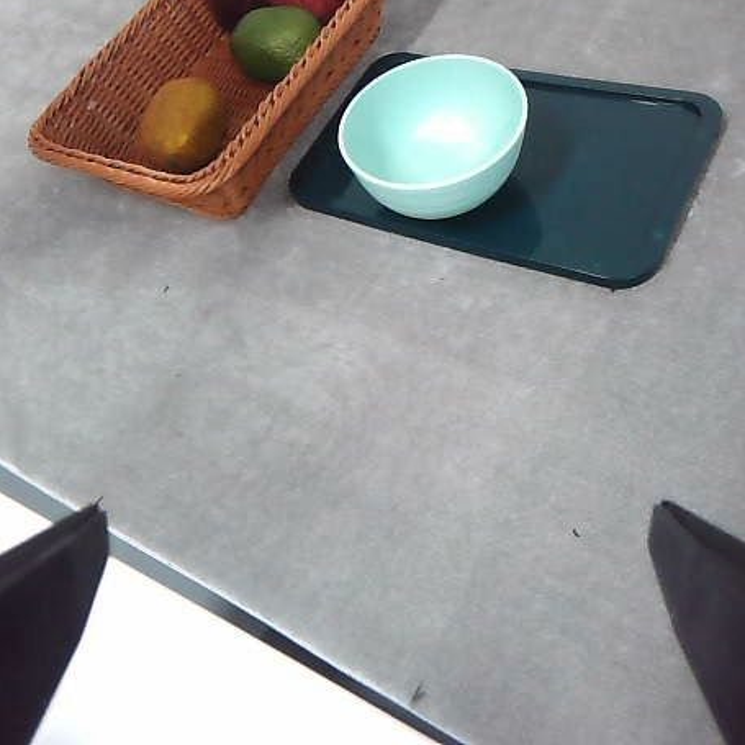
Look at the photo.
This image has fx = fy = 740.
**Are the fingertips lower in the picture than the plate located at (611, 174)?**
yes

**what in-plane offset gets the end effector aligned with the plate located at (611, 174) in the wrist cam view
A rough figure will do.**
150 mm right, 5 mm up

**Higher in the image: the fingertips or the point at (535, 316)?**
the point at (535, 316)

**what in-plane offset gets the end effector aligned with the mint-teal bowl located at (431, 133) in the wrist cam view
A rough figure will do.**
37 mm right, 27 mm up

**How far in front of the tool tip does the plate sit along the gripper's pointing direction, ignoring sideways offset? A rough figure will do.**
about 382 mm

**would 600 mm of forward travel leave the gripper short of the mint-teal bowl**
no

